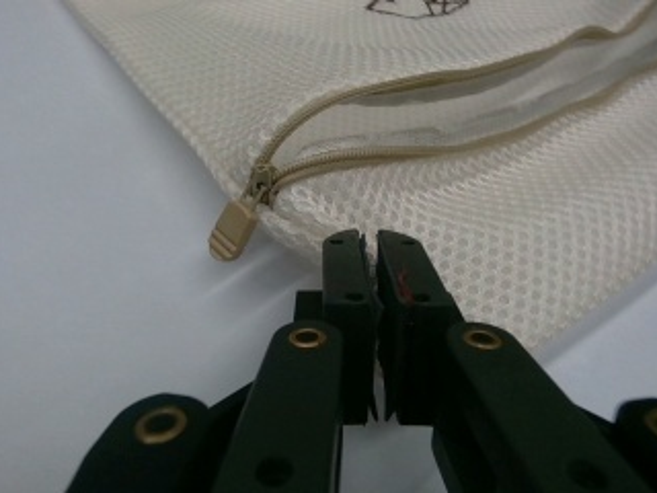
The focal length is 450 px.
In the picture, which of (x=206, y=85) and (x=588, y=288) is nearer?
(x=588, y=288)

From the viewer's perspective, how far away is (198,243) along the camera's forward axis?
0.140 meters

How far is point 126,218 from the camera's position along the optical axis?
14.5 centimetres

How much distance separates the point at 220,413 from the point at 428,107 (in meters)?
0.145

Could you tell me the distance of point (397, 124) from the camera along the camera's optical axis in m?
0.165

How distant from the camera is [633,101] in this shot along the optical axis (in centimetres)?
18.2

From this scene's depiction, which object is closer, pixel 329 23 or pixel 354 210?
pixel 354 210

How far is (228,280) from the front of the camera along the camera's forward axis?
13.3cm

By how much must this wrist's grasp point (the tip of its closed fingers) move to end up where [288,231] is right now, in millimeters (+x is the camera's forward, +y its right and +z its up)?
(7, -19, 12)

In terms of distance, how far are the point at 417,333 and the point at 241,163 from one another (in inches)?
3.43

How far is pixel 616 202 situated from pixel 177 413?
0.144 meters

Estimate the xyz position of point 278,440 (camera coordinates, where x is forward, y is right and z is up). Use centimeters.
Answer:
(5.2, -0.6, -2.3)

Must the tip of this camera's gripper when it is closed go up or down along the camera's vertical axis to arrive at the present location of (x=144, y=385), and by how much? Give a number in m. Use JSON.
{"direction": "down", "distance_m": 0.028}

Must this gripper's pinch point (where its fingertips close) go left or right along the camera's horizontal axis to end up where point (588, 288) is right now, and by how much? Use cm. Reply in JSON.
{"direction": "right", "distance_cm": 6.1}

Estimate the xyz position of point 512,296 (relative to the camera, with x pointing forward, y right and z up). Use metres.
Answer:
(0.113, 0.046, -0.013)

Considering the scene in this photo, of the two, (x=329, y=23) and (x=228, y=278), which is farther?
(x=329, y=23)

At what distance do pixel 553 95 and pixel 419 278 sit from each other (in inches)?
5.60

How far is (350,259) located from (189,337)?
0.185ft

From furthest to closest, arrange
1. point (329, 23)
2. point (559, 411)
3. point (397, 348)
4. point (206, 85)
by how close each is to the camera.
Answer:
1. point (329, 23)
2. point (206, 85)
3. point (397, 348)
4. point (559, 411)

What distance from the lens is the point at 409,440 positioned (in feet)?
0.356

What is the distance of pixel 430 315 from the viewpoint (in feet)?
0.251

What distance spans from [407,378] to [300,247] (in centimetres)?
5.1

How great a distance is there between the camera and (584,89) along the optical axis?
0.187 m

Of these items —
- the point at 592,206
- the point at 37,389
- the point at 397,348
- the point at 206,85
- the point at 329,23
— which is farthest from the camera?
the point at 329,23

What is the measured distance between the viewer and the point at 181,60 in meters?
0.187

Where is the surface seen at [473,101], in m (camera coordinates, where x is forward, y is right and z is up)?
(0.176, 0.057, 0.057)

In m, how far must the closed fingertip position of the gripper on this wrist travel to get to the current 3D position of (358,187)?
0.037
